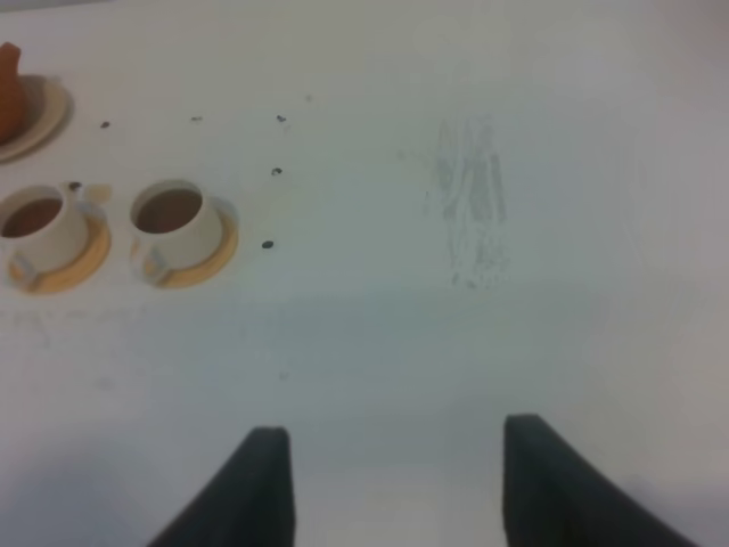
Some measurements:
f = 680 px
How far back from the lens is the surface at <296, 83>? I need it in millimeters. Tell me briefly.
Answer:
The camera is separated from the surface at <296, 83> by 587 millimeters.
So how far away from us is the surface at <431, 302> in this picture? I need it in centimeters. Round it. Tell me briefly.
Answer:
Seen from the camera, the surface at <431, 302> lies at a depth of 43 centimeters.
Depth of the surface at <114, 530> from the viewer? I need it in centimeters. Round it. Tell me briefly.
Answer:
The distance from the camera to the surface at <114, 530> is 10 centimeters.
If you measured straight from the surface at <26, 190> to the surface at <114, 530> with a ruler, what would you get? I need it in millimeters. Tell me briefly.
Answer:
The distance of the surface at <26, 190> from the surface at <114, 530> is about 432 millimeters.
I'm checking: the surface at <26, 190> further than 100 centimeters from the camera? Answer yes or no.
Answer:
No.
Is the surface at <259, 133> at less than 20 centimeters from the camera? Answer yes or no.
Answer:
No.
